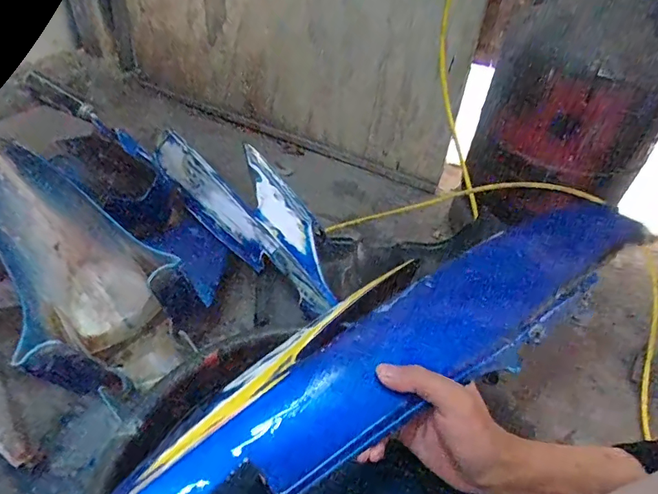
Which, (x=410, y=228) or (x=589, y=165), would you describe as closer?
(x=589, y=165)

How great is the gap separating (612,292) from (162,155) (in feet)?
3.232

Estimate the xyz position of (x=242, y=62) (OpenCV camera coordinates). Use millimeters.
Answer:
(-231, -490, 1260)

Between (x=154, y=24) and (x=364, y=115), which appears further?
(x=154, y=24)

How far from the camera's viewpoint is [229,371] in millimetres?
449

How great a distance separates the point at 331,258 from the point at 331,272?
2.7cm

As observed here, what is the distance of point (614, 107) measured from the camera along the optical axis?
641 millimetres

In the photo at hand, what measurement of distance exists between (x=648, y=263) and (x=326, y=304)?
2.496ft

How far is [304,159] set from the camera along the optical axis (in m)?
1.206

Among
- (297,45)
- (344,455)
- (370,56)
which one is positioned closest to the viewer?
(344,455)

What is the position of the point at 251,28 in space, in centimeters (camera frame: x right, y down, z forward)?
(-19.2, -54.0, 117.4)

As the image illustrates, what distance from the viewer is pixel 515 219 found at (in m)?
0.863

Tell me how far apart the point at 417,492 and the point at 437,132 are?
82.6cm

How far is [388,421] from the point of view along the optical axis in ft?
1.069

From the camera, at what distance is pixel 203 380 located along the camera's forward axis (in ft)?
1.442

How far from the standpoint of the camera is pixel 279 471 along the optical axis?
311 mm

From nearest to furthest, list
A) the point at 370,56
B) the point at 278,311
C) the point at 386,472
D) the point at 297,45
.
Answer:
1. the point at 386,472
2. the point at 278,311
3. the point at 370,56
4. the point at 297,45

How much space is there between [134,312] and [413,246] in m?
0.499

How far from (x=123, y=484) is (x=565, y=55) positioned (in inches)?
23.38

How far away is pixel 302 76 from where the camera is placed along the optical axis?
3.775 feet

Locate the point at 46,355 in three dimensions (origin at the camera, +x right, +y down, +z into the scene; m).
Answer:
(-0.329, 0.127, 0.541)

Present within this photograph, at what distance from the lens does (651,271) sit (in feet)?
3.173

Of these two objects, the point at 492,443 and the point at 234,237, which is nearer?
the point at 492,443
